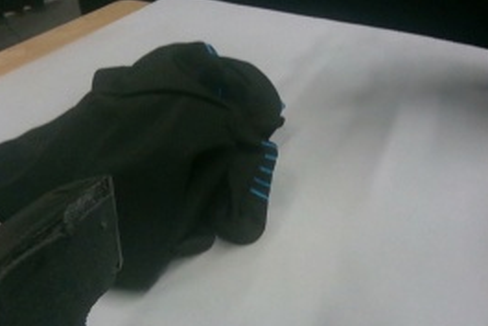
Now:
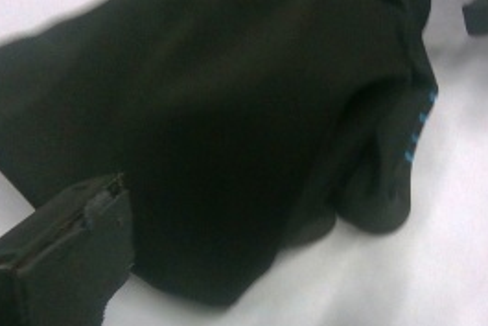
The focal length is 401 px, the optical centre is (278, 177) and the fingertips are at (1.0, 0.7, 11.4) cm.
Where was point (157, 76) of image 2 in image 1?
[95, 157]
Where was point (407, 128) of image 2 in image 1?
[249, 175]
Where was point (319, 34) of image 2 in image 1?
[181, 127]
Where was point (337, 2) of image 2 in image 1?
[192, 110]
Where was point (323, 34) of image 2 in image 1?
[183, 126]
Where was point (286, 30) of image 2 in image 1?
[165, 126]
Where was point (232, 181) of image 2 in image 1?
[140, 210]
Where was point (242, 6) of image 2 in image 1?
[143, 115]
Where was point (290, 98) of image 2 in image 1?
[165, 161]
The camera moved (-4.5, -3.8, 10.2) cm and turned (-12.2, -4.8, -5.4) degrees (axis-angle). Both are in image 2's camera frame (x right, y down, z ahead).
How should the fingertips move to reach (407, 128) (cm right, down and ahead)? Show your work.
Match in image 1: (249, 175)
Lens distortion: small
Without the rotation = (249, 175) rotated by (12.2, 4.8, 5.4) degrees = (287, 87)
Shift in x = 287 - 407 = -120 px
Pixels from centre = 287 - 278 = 9 px
Depth = (focal length * move right - pixels from centre * move ahead) / shift = (401 * (-4.5) - 9 * 10.2) / (-120) = (-1804.5 - 91.8) / (-120) = -1896.3 / (-120) = 15.8 cm
Right of the camera = (x - centre x) * depth / focal length = (407 - 278) * 15.8 / 401 = 5.1 cm
Down from the camera = (y - centre y) * depth / focal length = (128 - 177) * 15.8 / 401 = -1.9 cm
Offset = (right, down, depth) - fingertips = (5.1, -1.9, 15.8) - (1.0, 0.7, 11.4) = (4.1, -2.6, 4.4) cm
Between the fingers? no
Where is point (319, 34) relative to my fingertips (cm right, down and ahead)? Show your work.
Match in image 1: (181, 127)
Lens distortion: small
Without the rotation = (181, 127) rotated by (12.2, 4.8, 5.4) degrees = (221, 30)
Shift in x = 221 - 319 = -98 px
Pixels from centre = 221 - 278 = -57 px
Depth = (focal length * move right - pixels from centre * move ahead) / shift = (401 * (-4.5) - (-57) * 10.2) / (-98) = (-1804.5 - (-581.4)) / (-98) = -1223.1 / (-98) = 12.5 cm
Right of the camera = (x - centre x) * depth / focal length = (319 - 278) * 12.5 / 401 = 1.3 cm
Down from the camera = (y - centre y) * depth / focal length = (34 - 177) * 12.5 / 401 = -4.5 cm
Offset = (right, down, depth) - fingertips = (1.3, -4.5, 12.5) - (1.0, 0.7, 11.4) = (0.3, -5.2, 1.1) cm
Between the fingers? no
